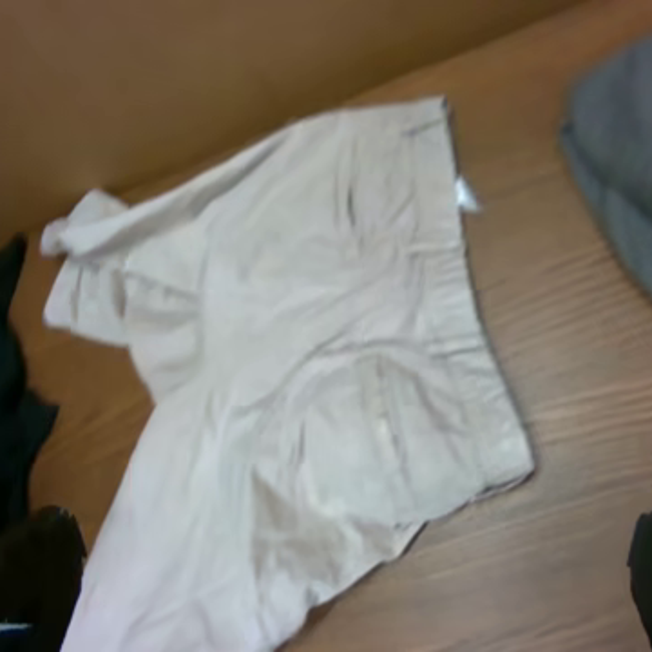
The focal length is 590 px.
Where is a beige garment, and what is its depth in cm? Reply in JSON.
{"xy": [274, 281], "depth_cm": 57.2}
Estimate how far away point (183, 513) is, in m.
0.568
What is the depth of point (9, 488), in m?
0.632
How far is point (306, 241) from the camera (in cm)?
57.7
